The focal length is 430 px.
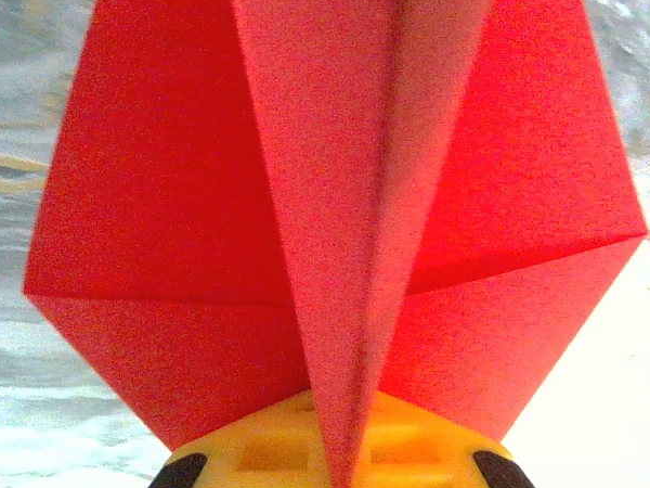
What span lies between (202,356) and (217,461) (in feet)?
0.05

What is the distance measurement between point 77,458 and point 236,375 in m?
0.06

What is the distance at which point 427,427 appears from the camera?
70 millimetres

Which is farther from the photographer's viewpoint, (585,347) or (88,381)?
(585,347)

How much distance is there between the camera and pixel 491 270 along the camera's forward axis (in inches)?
2.48

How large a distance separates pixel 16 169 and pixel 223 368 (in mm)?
52

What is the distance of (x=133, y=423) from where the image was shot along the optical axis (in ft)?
0.32

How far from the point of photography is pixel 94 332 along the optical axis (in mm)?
64

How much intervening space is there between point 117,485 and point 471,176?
10.5cm

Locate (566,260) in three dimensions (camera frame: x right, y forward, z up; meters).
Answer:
(0.037, 0.063, -0.003)

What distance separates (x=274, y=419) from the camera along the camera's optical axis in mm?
73

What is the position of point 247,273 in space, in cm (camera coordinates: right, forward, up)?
(-1.1, 6.2, -0.4)

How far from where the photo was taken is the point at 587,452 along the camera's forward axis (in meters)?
0.13

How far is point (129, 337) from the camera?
0.213ft

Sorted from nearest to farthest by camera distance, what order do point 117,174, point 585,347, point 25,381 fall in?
point 117,174
point 25,381
point 585,347

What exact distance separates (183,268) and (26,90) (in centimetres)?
4.4

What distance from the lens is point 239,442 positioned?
67mm

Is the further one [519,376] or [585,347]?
[585,347]

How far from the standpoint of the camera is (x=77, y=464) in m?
0.10

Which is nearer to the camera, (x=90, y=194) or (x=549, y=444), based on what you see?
(x=90, y=194)

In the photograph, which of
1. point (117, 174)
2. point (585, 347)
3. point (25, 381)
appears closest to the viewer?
point (117, 174)

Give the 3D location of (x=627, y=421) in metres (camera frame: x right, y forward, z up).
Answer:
(0.095, 0.130, -0.056)

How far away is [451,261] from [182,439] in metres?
0.06
